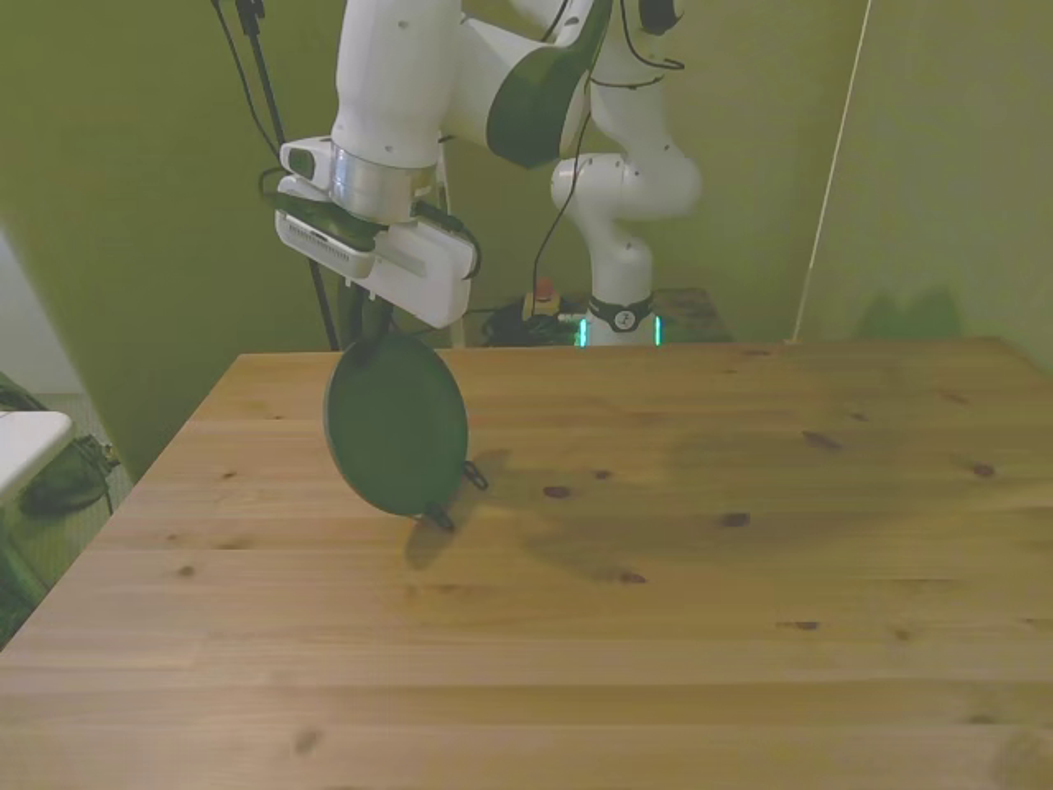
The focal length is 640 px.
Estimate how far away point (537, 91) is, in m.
0.50
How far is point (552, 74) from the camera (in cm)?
50.4
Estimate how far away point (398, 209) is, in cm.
52.1
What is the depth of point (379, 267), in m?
0.56
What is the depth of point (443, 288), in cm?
54.0
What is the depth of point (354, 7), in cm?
44.2
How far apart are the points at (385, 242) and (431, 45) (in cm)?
16.2
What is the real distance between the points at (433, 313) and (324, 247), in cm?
12.4
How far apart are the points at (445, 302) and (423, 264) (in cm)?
3.6
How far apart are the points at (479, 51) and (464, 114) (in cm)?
4.8
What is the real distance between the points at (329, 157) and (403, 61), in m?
0.10
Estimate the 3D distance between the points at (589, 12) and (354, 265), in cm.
31.3
